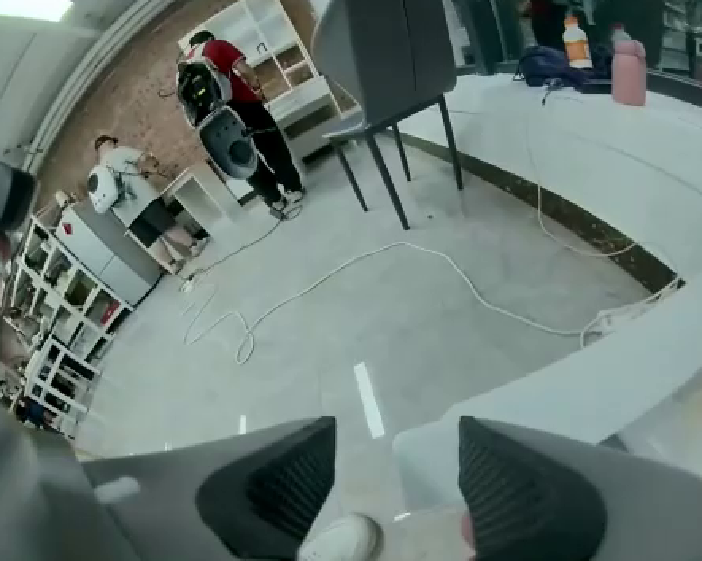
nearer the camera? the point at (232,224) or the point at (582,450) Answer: Pretty sure it's the point at (582,450).
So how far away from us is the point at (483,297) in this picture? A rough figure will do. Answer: About 22 inches.
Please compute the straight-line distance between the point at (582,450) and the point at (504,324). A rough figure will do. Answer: It comes to 20 inches.
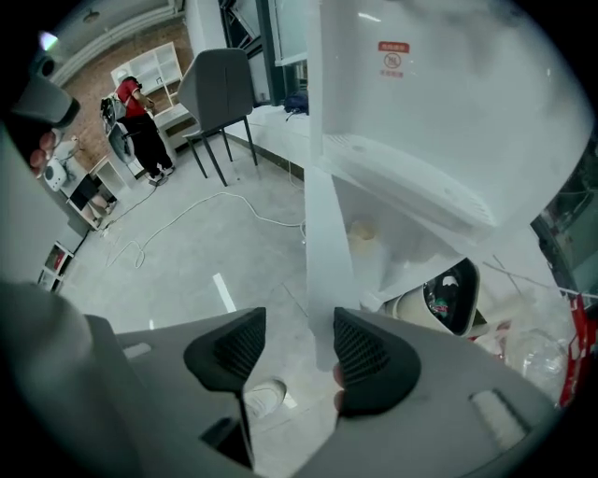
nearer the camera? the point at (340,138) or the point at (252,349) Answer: Pretty sure it's the point at (252,349).
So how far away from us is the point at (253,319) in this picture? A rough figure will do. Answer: About 3 inches.
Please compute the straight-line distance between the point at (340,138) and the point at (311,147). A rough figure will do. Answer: It comes to 2 inches.
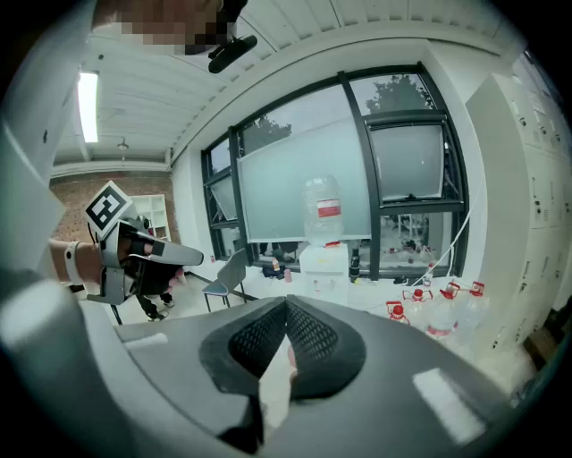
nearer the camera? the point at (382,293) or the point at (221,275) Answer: Pretty sure it's the point at (382,293).
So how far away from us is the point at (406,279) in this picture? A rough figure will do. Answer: About 39 inches.
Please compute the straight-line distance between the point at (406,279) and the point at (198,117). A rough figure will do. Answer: It comes to 137 inches.
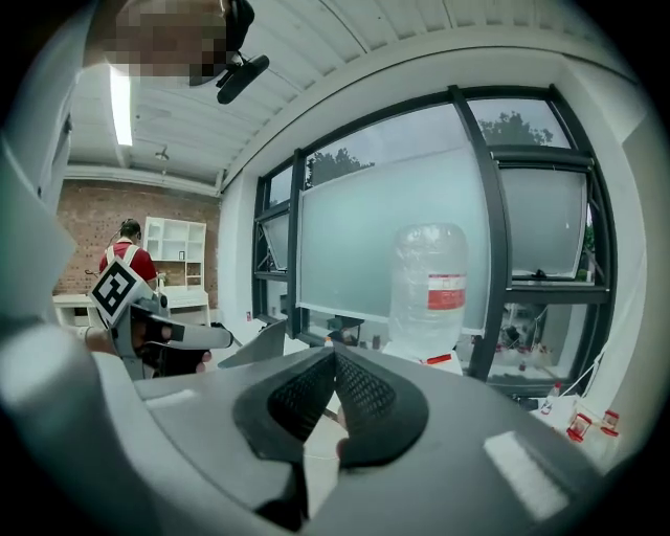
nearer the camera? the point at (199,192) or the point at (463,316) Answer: Pretty sure it's the point at (463,316).
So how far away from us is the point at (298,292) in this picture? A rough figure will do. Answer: About 66 inches.
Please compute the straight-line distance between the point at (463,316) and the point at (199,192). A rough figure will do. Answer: It comes to 146 inches.
